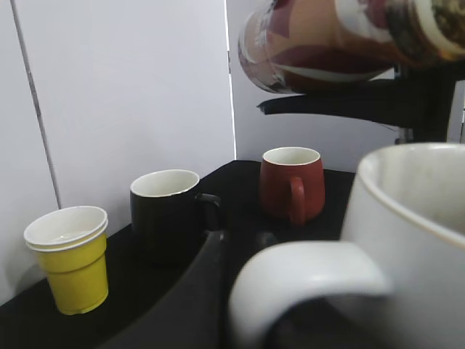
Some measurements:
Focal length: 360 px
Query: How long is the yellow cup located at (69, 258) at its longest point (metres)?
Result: 0.104 m
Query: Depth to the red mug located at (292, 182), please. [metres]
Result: 0.472 m
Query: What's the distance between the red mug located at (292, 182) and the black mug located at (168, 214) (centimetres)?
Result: 17.1 cm
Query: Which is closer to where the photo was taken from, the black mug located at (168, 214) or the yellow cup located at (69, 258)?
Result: the yellow cup
